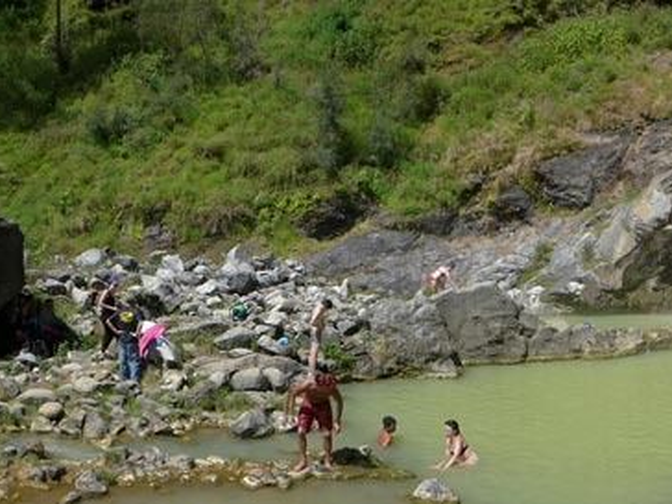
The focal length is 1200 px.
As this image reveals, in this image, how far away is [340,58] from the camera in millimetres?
49314

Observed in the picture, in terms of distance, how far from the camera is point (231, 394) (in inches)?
719

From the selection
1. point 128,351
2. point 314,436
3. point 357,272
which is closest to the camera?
point 314,436

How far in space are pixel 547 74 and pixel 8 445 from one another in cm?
3222

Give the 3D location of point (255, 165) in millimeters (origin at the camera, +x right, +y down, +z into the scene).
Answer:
(-2797, -3009, 41439)

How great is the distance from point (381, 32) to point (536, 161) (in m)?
14.7

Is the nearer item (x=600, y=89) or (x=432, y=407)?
(x=432, y=407)

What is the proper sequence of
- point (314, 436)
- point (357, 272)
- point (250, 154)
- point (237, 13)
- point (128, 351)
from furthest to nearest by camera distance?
point (237, 13) → point (250, 154) → point (357, 272) → point (128, 351) → point (314, 436)

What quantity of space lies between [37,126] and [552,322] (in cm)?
2795

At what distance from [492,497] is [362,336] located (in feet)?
33.8

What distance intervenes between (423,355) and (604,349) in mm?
3659

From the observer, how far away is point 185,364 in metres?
20.6

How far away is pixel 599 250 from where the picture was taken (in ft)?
105

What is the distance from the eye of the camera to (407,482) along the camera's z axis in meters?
13.5

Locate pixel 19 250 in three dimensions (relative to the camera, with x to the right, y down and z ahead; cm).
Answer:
(-641, -4, 2391)

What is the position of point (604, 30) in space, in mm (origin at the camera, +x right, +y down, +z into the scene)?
(10033, -8303, 45545)

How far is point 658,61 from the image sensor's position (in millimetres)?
42419

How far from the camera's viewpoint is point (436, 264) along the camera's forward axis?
35.3 m

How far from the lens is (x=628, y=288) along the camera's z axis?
3048cm

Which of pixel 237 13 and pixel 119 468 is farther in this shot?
pixel 237 13

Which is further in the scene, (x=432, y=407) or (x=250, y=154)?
(x=250, y=154)

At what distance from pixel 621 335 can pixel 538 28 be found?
2675cm

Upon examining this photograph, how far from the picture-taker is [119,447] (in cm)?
1487
